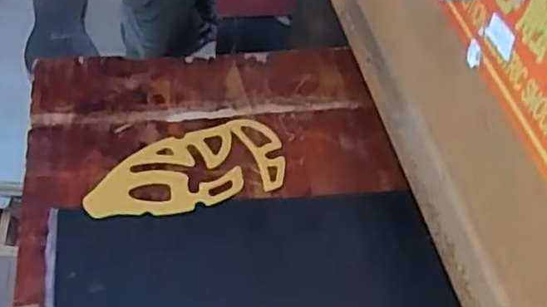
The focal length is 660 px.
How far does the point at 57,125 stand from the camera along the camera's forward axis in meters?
0.759

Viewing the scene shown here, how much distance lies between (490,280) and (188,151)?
347 mm

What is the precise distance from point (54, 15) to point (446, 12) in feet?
2.490

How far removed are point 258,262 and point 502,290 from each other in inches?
8.75

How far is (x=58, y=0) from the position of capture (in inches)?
45.66

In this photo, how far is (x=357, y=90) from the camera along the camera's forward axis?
2.877 ft

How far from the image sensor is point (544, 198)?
0.507m

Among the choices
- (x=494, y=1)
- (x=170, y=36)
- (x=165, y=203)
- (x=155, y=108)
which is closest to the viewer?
(x=494, y=1)

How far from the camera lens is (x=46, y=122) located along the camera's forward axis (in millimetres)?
761

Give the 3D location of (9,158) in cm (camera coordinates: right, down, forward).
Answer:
(-36.7, 0.7, 87.8)

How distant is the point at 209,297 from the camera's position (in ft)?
2.057

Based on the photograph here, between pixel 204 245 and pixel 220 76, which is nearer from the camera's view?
pixel 204 245

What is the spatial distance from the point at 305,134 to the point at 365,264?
19.5 cm

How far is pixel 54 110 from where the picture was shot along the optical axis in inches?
30.55

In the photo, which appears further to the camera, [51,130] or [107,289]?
[51,130]

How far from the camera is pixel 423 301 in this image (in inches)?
24.25

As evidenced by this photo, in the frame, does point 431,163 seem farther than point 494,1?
Yes

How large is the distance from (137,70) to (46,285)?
31.9 cm

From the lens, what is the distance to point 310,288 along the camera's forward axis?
637 millimetres

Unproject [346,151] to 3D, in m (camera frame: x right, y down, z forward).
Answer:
(0.080, -0.002, 0.762)

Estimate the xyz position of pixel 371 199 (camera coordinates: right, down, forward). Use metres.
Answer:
(0.102, 0.050, 0.720)

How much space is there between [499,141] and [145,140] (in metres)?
0.388

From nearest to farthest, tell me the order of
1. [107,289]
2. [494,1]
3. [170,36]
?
[494,1] → [107,289] → [170,36]
